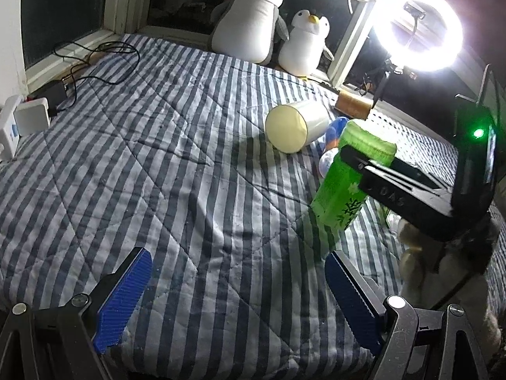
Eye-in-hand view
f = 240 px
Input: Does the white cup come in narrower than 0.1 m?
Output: yes
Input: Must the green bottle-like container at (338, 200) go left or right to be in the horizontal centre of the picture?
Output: left
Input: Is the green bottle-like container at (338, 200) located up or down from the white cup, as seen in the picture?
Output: down
